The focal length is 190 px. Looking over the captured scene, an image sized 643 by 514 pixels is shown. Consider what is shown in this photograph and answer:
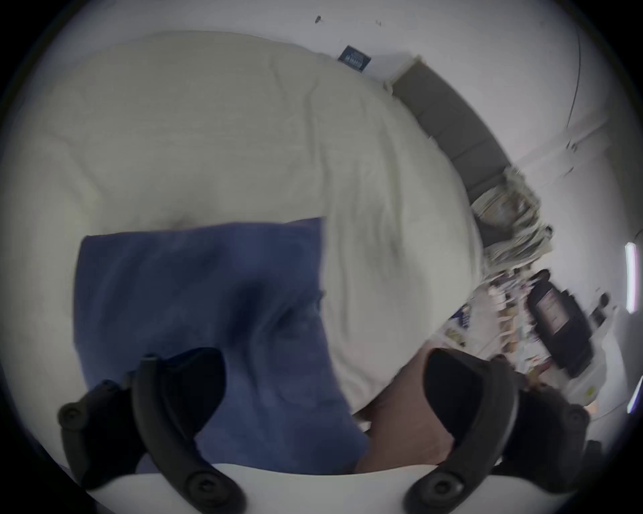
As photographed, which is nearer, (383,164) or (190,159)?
(190,159)

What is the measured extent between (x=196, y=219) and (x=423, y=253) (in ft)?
1.214

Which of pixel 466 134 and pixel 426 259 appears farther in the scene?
pixel 466 134

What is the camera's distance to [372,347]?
0.219m

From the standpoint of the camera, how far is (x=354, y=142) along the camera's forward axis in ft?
1.022

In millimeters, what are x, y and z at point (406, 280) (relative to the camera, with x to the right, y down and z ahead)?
(135, 38, 287)

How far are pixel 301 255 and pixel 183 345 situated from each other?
4.91 inches

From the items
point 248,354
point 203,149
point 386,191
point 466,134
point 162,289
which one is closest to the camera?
point 162,289

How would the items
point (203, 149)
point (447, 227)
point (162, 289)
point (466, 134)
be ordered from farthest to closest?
1. point (466, 134)
2. point (447, 227)
3. point (203, 149)
4. point (162, 289)

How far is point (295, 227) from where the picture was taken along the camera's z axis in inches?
7.41

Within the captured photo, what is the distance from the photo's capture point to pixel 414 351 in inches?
10.70

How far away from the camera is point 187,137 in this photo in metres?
0.147

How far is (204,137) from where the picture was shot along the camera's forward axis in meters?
0.158

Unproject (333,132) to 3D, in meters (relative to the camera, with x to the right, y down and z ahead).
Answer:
(0.019, -0.216, 0.283)

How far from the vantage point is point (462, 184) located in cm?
62.9

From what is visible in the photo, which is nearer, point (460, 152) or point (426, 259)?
point (426, 259)

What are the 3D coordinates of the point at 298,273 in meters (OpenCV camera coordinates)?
(-0.021, 0.014, 0.171)

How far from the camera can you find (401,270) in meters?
0.284

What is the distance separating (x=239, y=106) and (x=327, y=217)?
205mm

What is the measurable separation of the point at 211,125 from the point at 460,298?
64.4cm

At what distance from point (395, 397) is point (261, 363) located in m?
0.304

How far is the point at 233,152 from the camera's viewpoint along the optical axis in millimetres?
176

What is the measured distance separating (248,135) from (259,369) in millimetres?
253
